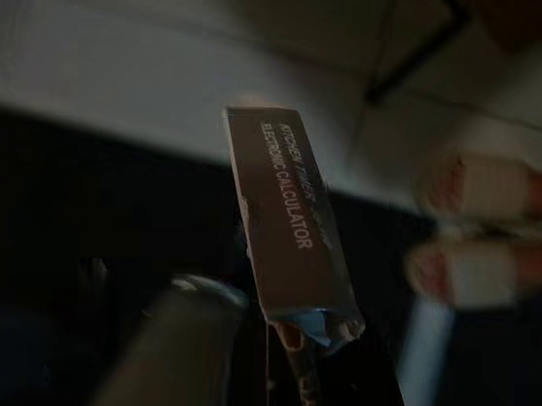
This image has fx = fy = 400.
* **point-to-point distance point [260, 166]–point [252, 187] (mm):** 10
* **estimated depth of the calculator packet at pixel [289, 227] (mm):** 80
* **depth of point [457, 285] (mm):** 562
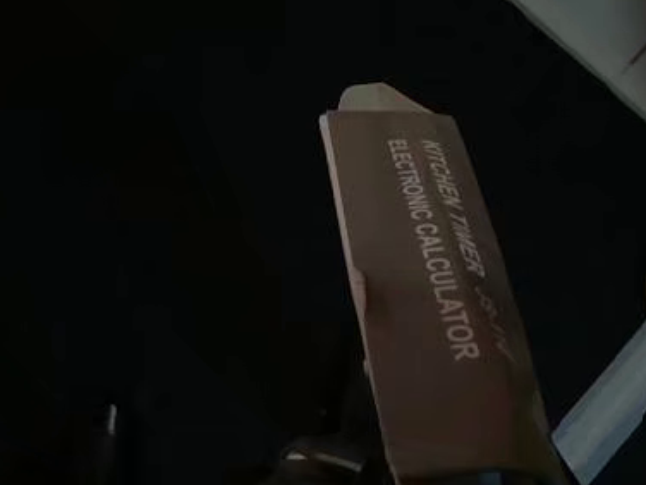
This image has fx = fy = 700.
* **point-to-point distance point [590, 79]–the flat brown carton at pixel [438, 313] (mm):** 642
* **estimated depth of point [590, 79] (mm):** 652
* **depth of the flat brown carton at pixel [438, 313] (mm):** 80
